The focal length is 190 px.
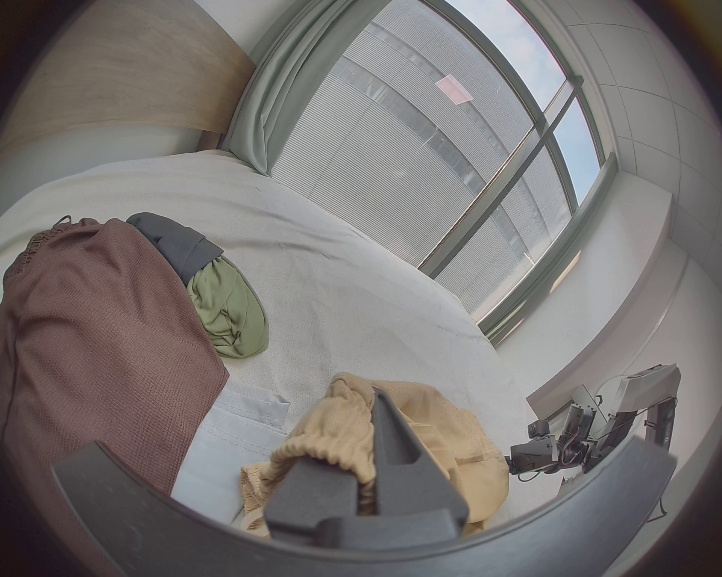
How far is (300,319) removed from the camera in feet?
1.033

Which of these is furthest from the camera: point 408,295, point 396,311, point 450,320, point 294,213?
point 450,320

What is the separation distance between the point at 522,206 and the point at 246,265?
6.305ft

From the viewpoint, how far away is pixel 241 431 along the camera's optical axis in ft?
0.456

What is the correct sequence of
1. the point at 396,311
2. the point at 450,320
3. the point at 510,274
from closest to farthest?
the point at 396,311, the point at 450,320, the point at 510,274

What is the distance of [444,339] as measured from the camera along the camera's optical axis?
25.64 inches

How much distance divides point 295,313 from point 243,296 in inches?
3.91

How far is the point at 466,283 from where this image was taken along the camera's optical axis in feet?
5.288

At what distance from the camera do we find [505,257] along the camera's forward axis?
1.525 m

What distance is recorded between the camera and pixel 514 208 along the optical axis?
4.128 feet

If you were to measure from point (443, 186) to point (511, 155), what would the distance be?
2.277ft

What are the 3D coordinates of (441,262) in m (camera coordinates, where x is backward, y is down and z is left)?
(-1.410, -0.198, -0.614)

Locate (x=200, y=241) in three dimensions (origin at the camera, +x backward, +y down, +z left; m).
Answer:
(-0.230, -0.069, 0.232)

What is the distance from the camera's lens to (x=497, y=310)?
5.563 ft

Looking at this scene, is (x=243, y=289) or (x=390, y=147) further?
(x=390, y=147)

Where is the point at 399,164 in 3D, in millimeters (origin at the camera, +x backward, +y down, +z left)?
(-1093, -785, -247)

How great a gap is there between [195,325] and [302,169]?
113.5 cm

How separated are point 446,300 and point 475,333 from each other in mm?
277

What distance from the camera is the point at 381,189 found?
3.825 ft

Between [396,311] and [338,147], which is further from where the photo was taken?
[338,147]

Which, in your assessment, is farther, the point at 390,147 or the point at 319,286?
the point at 390,147

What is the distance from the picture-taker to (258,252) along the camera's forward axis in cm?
37.0

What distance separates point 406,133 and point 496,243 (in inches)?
44.21
